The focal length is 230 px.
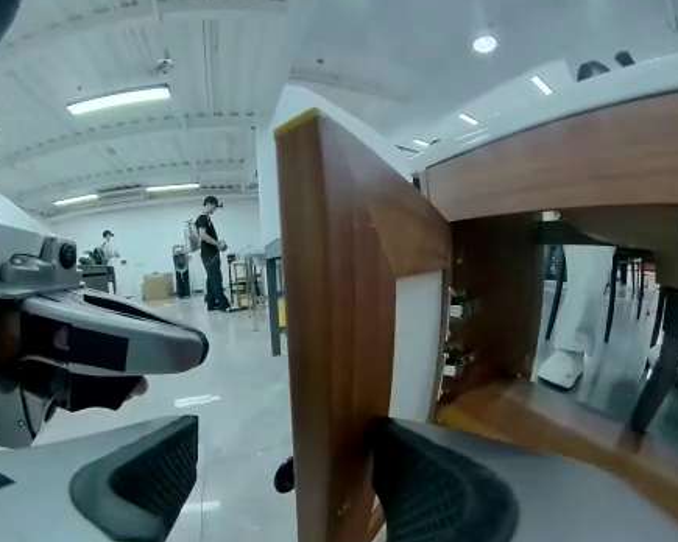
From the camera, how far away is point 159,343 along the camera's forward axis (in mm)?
96

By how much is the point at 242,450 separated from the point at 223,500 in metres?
0.214

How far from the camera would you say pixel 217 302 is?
3.009 metres

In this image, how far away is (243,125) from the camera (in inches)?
118.36

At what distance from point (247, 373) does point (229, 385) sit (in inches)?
6.42

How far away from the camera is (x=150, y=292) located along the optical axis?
4058mm

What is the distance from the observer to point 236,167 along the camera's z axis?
4.474 m

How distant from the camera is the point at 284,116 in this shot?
10.904ft

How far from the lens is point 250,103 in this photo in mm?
2755

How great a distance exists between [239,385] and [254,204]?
4.637m

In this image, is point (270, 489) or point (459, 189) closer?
point (459, 189)

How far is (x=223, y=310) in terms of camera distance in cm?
298.6

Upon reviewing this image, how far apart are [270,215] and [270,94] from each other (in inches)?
58.97

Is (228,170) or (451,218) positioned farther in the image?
(228,170)

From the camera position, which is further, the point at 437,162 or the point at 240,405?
the point at 240,405

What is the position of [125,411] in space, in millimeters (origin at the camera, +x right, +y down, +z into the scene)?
(-977, 653, 687)

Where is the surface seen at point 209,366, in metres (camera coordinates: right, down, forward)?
(-0.821, 0.616, 1.275)

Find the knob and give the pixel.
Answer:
(281, 475)
